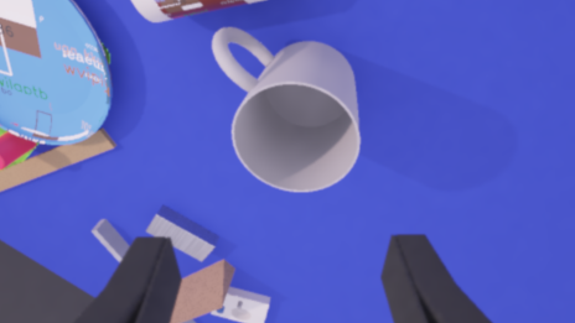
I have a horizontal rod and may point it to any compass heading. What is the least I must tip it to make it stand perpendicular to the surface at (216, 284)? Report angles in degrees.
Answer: about 22 degrees
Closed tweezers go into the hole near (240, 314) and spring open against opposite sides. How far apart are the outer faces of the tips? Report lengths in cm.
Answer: about 3 cm
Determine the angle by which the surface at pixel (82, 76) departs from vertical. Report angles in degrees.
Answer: about 90 degrees
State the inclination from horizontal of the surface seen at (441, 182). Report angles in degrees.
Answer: about 0 degrees
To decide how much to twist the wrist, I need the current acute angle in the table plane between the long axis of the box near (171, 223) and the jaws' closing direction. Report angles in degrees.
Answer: about 34 degrees
